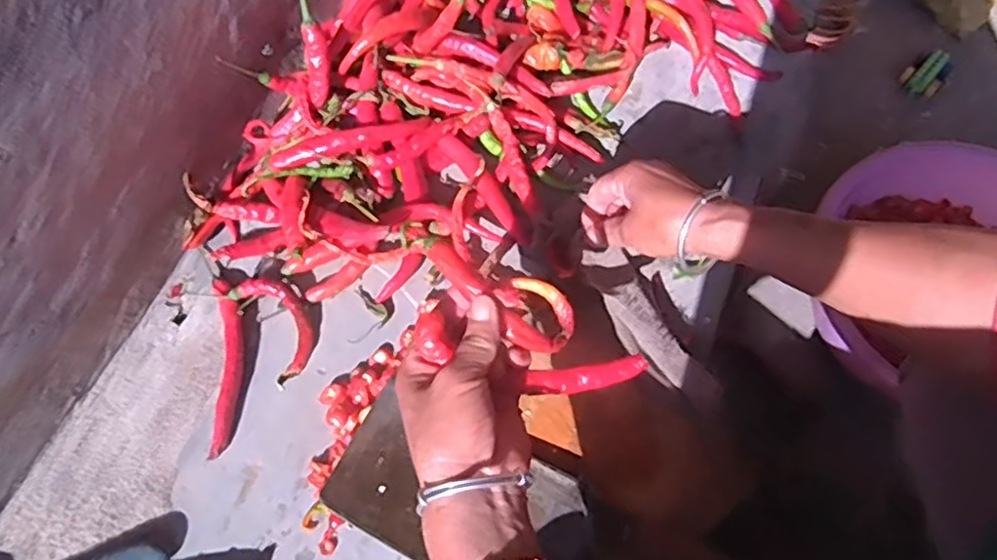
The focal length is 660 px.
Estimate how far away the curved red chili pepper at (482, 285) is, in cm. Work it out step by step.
Opposite edges: (425, 254), (574, 329)
Actual size ~ 10.0 cm
Apparent size = sqrt((574 - 425)**2 + (329 - 254)**2) = 167 px
Depth = focal length * actual size / apparent size = 660 * 10.0 / 167 = 39.5 cm
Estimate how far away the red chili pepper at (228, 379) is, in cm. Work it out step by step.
Opposite edges: (224, 279), (220, 454)
Actual size ~ 14.0 cm
Apparent size = sqrt((224 - 220)**2 + (454 - 279)**2) = 175 px
Depth = focal length * actual size / apparent size = 660 * 14.0 / 175 = 52.8 cm
